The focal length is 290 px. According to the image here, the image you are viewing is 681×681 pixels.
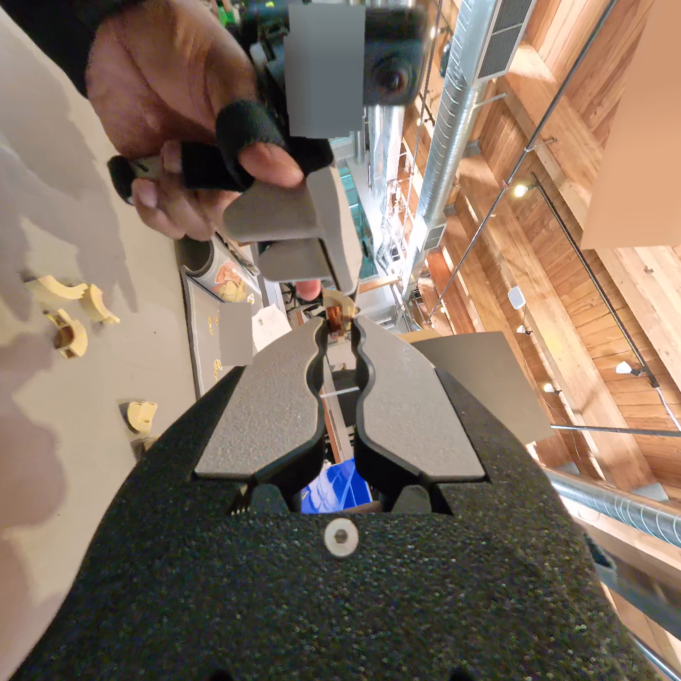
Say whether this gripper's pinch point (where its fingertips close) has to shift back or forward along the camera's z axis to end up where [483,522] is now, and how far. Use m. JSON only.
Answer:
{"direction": "back", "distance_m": 0.089}

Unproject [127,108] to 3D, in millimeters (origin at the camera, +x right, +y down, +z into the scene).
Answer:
(-111, -121, 148)

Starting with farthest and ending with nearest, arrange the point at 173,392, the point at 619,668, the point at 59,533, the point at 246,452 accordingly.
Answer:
the point at 173,392
the point at 59,533
the point at 246,452
the point at 619,668

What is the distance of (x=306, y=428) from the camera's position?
73 millimetres

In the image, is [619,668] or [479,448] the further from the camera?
[479,448]

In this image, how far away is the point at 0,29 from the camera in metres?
0.169

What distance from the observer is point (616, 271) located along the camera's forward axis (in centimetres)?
221.5

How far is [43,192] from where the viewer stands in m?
0.167

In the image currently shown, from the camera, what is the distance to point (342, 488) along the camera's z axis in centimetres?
36.5

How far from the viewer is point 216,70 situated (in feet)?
0.425

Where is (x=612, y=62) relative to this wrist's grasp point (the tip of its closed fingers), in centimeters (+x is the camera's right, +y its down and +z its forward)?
(205.0, -208.8, 201.0)

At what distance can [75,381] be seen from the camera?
15.3 centimetres

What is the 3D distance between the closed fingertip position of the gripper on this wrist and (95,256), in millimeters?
176

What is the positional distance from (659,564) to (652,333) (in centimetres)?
193.7

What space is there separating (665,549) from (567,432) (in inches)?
67.38

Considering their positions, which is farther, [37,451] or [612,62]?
[612,62]

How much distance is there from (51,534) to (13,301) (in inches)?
4.21

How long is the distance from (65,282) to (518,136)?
438.5 centimetres

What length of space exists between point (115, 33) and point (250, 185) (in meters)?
0.090

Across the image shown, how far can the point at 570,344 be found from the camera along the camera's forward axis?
3.222 meters

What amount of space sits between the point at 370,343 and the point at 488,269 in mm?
5313

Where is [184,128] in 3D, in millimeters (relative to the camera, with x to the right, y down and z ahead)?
(-86, -117, 157)

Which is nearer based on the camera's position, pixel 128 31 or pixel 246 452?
pixel 246 452

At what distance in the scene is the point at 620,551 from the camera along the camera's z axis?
2.673 m

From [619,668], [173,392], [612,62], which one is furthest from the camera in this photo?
[612,62]

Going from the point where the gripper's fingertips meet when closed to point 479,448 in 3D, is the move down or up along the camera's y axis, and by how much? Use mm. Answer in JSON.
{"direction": "down", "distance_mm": 36}

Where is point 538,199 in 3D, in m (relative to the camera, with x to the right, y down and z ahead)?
(2.243, -1.595, 3.241)
